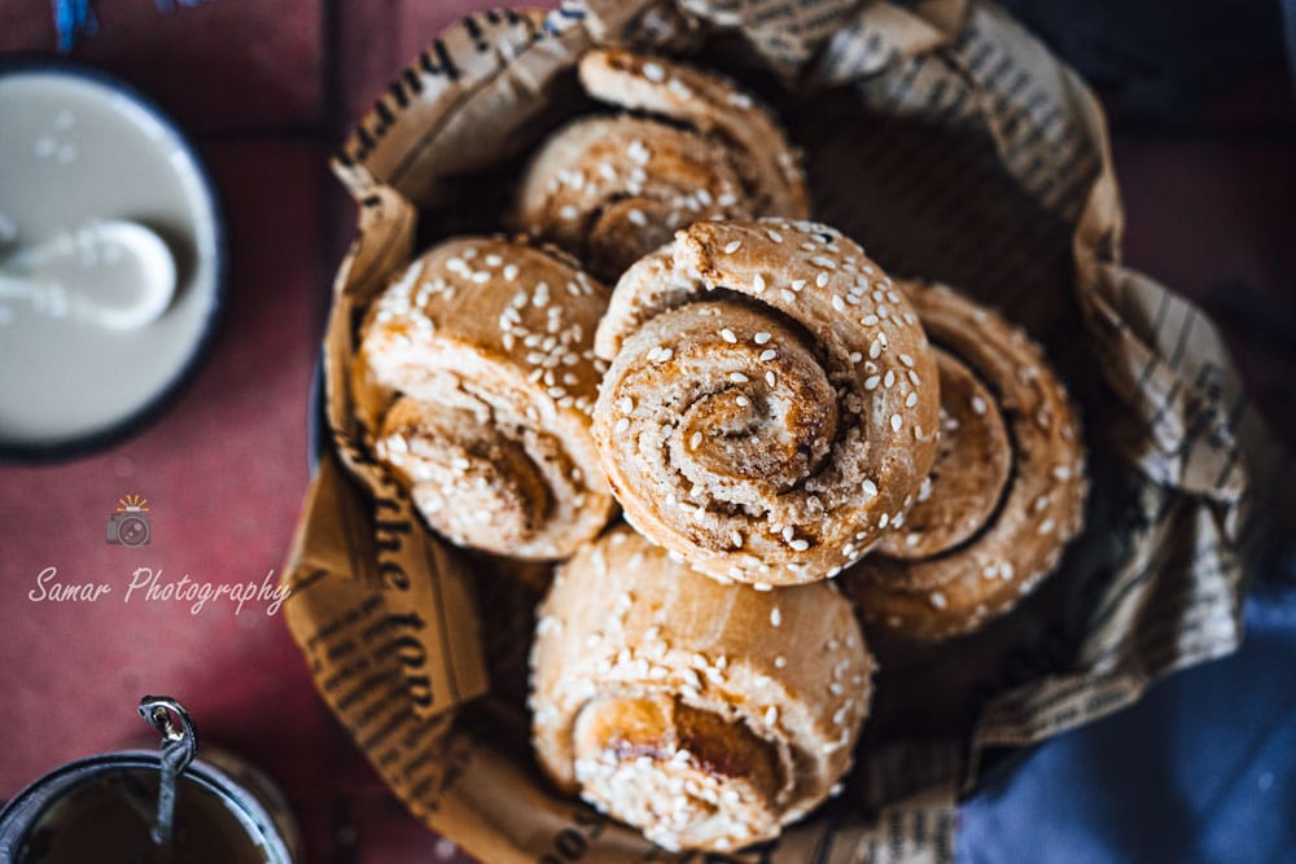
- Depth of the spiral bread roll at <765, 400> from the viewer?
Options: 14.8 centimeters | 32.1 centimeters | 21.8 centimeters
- 32.1 centimeters
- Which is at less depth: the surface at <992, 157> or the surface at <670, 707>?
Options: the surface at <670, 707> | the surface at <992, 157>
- the surface at <670, 707>
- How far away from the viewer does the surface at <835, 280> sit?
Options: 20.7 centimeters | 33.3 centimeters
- 33.3 centimeters
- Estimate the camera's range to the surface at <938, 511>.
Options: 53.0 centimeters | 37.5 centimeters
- 37.5 centimeters
